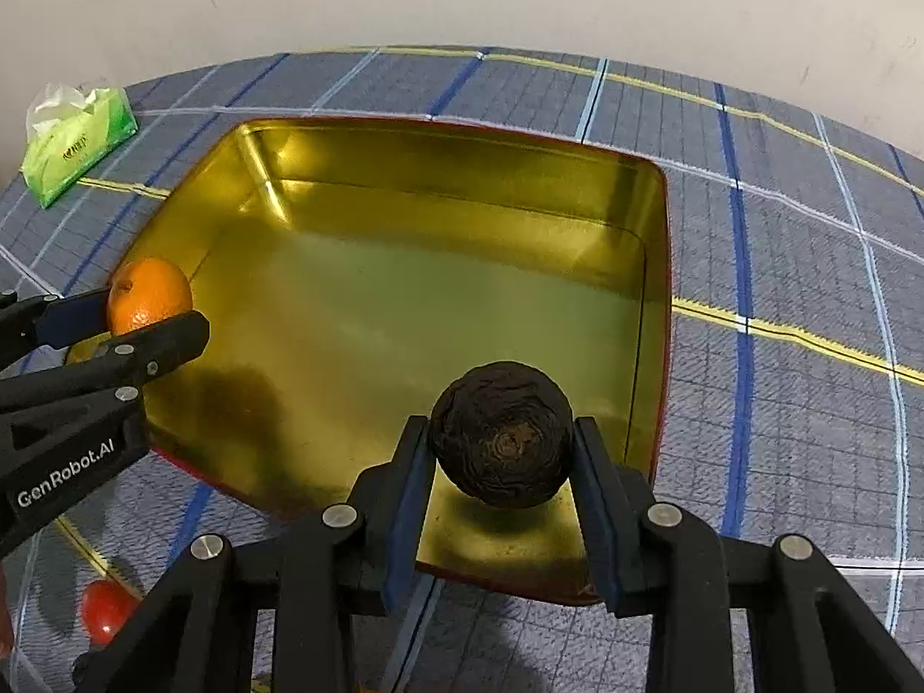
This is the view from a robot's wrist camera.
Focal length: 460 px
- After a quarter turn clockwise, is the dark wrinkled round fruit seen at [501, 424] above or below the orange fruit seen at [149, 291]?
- below
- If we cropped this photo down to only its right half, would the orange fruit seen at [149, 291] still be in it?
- no
